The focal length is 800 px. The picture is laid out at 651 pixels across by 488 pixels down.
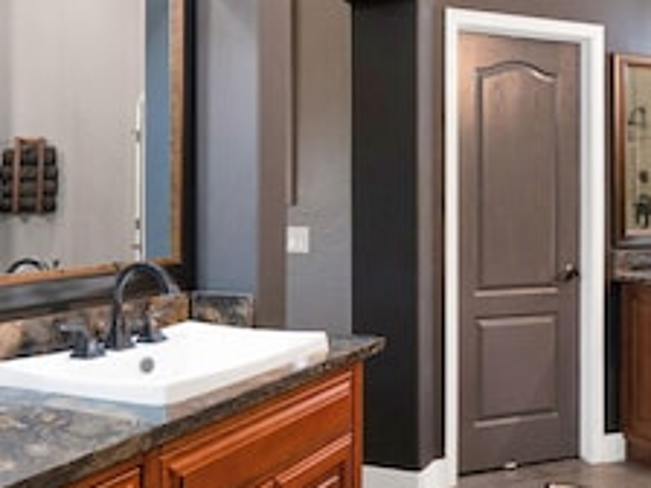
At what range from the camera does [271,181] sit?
230 cm

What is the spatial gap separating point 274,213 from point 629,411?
2377 millimetres

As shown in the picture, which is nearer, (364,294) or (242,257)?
(242,257)

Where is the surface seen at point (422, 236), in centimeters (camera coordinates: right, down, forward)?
(43, -4, 338)

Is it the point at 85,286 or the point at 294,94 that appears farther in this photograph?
the point at 294,94

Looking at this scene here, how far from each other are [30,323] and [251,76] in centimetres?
85

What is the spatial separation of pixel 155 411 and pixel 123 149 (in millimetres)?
948

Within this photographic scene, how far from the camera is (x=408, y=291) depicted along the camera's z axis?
3370mm

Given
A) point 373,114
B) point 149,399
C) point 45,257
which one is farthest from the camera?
point 373,114

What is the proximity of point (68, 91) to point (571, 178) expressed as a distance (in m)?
2.53

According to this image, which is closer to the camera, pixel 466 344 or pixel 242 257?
pixel 242 257

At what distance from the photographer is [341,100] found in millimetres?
3527

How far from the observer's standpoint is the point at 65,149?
2.01 m

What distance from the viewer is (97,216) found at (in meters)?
2.08

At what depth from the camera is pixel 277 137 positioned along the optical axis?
233cm

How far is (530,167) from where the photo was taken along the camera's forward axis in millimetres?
3691

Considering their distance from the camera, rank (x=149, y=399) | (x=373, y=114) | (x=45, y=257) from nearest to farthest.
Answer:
1. (x=149, y=399)
2. (x=45, y=257)
3. (x=373, y=114)

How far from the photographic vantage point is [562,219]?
375 cm

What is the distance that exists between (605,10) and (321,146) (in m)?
1.60

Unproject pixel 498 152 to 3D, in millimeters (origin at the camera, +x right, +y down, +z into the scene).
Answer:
(823, -435, 3651)

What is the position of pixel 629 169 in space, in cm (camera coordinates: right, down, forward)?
(152, -37, 380)

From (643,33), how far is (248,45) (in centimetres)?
250

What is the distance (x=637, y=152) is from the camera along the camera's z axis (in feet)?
12.5
